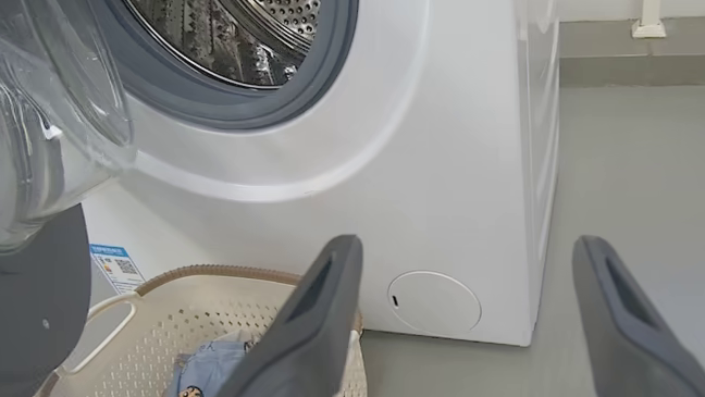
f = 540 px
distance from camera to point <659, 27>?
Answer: approximately 0.989 m
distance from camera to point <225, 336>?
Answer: approximately 0.637 m
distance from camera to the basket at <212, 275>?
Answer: approximately 0.644 m
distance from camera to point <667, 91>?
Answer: approximately 0.949 m
